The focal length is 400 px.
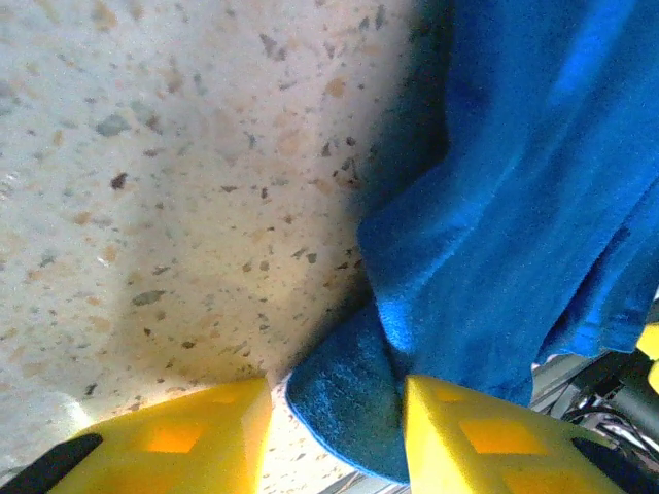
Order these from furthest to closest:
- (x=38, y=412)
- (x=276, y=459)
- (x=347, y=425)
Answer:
(x=276, y=459)
(x=347, y=425)
(x=38, y=412)

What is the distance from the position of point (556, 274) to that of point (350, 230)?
0.302 ft

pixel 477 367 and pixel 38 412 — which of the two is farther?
pixel 477 367

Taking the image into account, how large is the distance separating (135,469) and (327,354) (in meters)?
0.044

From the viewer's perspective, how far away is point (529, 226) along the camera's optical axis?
0.104m

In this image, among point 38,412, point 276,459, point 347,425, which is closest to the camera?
point 38,412

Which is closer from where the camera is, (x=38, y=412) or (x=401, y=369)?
(x=38, y=412)

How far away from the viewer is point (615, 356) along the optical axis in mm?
331

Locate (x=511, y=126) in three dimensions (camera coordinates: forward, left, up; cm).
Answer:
(6.8, -3.1, 2.1)

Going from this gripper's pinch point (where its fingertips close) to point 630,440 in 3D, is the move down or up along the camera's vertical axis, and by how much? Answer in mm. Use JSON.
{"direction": "down", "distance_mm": 136}

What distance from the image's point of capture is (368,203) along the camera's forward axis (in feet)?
0.249

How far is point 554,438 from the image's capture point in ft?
0.205

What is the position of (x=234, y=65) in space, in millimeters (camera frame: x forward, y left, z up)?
(49, 12, 22)

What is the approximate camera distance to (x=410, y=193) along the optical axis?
0.071m

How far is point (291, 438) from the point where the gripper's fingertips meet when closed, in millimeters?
30

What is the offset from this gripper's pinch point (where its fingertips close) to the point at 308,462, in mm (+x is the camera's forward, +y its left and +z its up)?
(34, 8, -35)

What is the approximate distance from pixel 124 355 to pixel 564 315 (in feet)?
0.537

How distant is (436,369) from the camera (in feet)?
0.349

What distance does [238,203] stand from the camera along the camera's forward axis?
0.198ft

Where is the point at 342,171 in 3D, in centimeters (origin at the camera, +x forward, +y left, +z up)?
(6.8, -0.2, 1.3)

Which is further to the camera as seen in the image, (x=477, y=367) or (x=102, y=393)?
(x=477, y=367)

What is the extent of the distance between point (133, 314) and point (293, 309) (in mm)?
31

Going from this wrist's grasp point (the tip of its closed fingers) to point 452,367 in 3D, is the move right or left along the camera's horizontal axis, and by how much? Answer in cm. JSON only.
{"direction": "right", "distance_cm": 3.5}

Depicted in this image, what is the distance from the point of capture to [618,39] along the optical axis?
7.9 cm

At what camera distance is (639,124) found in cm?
10.3

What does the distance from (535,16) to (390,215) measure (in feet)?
0.128

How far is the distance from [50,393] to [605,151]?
0.130m
